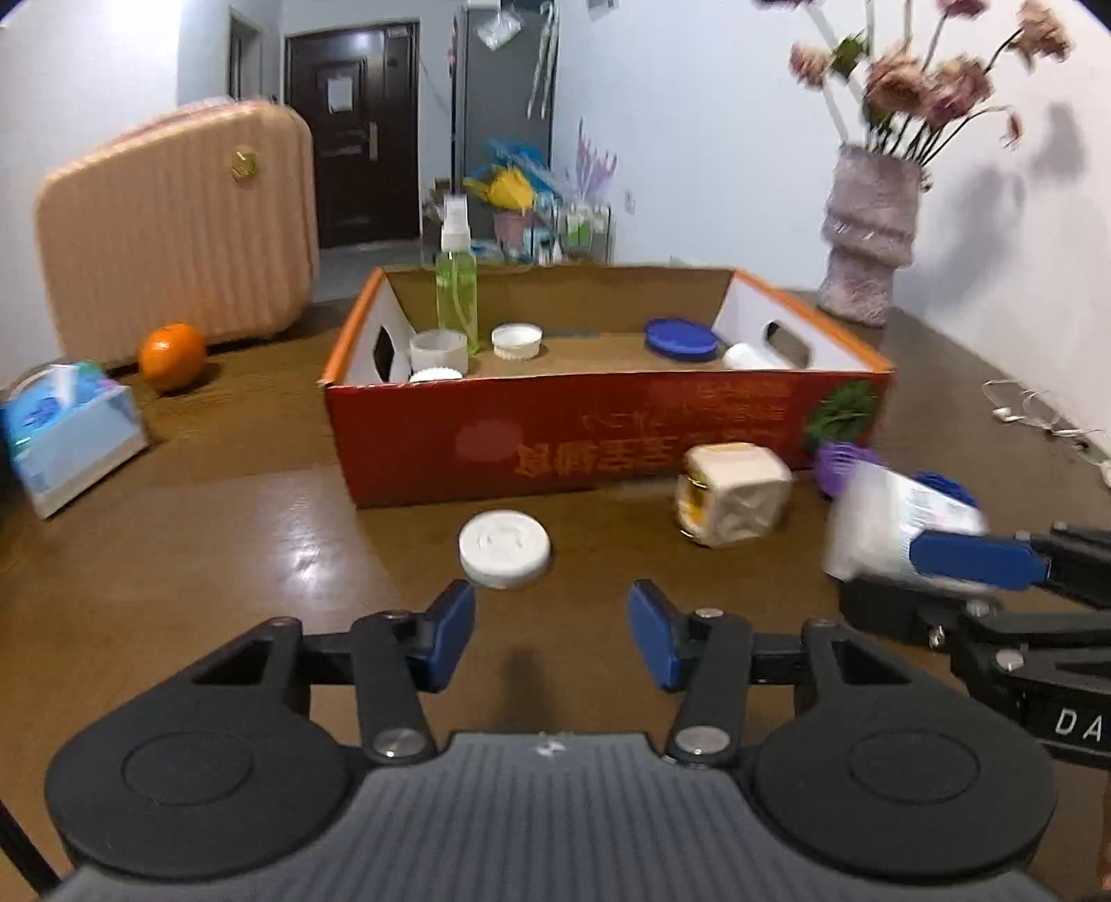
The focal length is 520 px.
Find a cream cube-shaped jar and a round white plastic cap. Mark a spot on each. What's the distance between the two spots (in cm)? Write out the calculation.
Cream cube-shaped jar: at (733, 493), depth: about 22.7 cm
Round white plastic cap: at (505, 549), depth: about 22.7 cm
Difference across the image: about 10.6 cm
Depth difference = 22.7 - 22.7 = 0.0 cm
Straight-line distance = sqrt(difference across the image^2 + depth difference^2) = sqrt(10.6^2 + 0.0^2) = 10.6 cm
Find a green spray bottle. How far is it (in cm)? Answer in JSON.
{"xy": [457, 292], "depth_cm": 38.2}
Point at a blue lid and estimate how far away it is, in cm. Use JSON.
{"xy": [681, 338], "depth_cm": 43.1}
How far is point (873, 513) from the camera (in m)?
0.200
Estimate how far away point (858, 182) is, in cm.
49.6
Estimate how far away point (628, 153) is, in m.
1.686
